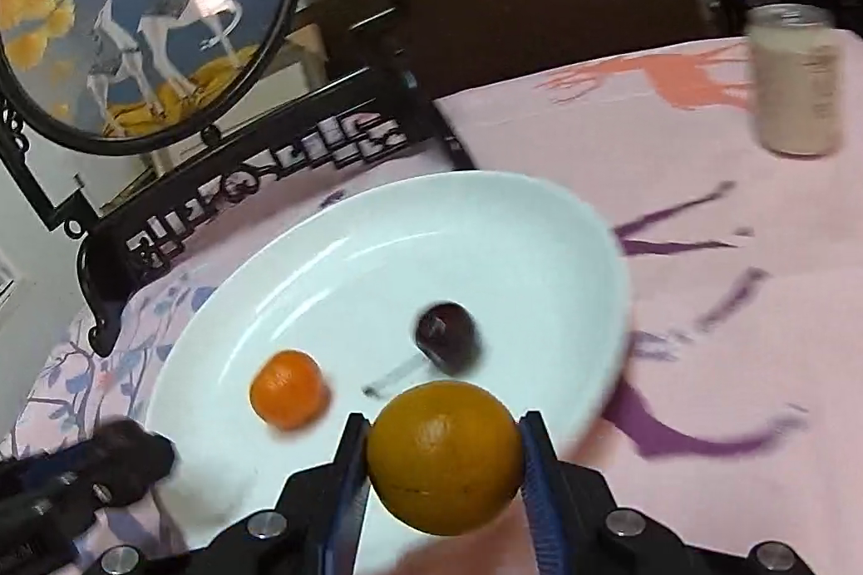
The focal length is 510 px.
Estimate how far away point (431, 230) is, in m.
0.316
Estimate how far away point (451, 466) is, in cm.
10.1
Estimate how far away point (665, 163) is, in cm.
30.4
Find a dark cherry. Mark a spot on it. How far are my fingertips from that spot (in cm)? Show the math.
Where the fingertips would meet: at (452, 439), depth: about 12.9 cm
Dark cherry: at (444, 331), depth: about 21.9 cm
Ahead = object depth - fingertip depth = 21.9 - 12.9 = 9.0 cm
Right of the fingertips: about -0.3 cm
Down from the fingertips: about -2.2 cm
Total distance = sqrt(ahead^2 + right^2 + down^2) = sqrt(9.0^2 + (-0.3)^2 + (-2.2)^2) = 9.3 cm
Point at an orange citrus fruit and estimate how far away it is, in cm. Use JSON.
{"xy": [444, 444], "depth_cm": 10.2}
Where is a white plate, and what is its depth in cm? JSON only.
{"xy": [504, 245], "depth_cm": 28.1}
